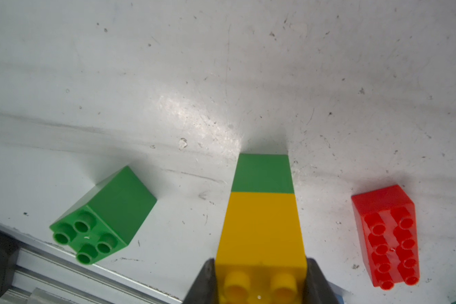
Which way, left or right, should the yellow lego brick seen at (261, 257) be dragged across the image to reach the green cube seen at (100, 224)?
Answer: Left
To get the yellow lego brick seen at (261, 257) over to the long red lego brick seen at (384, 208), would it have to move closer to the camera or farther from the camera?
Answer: Farther
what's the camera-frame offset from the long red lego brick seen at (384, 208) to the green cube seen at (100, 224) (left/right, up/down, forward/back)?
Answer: Left: 6.4 inches, down: 0.1 inches and back: 0.6 inches
